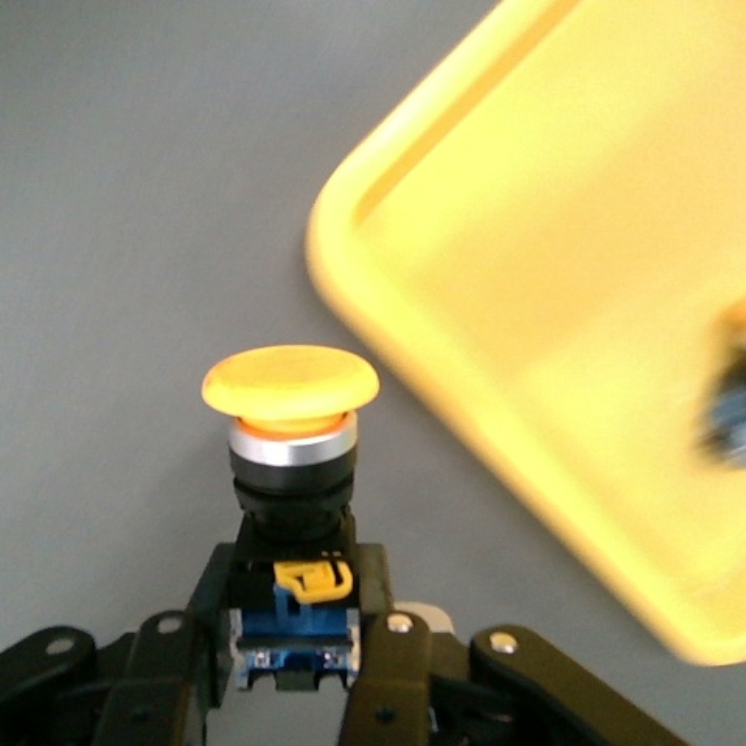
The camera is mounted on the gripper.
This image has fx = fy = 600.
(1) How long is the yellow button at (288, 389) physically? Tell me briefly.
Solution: Measured along its longest side, the yellow button at (288, 389) is about 0.039 metres.
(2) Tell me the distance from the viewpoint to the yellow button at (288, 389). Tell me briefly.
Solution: The yellow button at (288, 389) appears at a camera distance of 0.130 metres.
